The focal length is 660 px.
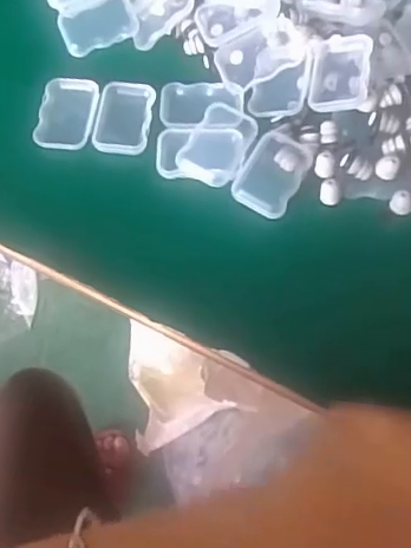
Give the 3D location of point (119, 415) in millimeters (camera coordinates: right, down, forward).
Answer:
(-147, 242, 1138)

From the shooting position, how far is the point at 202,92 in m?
0.45

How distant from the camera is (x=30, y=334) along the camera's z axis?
1.15m

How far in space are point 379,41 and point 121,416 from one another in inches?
32.93

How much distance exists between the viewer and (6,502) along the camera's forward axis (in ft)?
1.78

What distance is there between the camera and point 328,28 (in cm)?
45.3

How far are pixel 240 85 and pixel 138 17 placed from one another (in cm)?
10.1

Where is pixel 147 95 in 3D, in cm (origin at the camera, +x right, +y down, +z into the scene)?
(-4.0, -12.3, 44.5)

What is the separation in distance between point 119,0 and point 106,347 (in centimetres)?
75.0

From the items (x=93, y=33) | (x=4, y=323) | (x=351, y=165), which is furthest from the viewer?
(x=4, y=323)

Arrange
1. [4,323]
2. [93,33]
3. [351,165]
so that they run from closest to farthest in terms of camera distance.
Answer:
[351,165]
[93,33]
[4,323]

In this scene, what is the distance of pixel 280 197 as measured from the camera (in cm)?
41.2

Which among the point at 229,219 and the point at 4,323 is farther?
the point at 4,323

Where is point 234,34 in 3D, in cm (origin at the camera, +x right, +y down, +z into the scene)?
(2.0, -16.7, 45.2)

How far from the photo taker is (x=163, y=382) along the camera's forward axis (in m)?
0.98

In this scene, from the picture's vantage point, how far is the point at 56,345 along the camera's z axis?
1146 mm

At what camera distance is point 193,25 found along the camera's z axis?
459 mm

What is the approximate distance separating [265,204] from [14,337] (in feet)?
2.75

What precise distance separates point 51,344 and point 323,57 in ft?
2.74

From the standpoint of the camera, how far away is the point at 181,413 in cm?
98.3

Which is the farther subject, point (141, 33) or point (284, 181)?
point (141, 33)

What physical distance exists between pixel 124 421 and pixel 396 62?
0.84 metres

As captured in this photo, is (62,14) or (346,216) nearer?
(346,216)
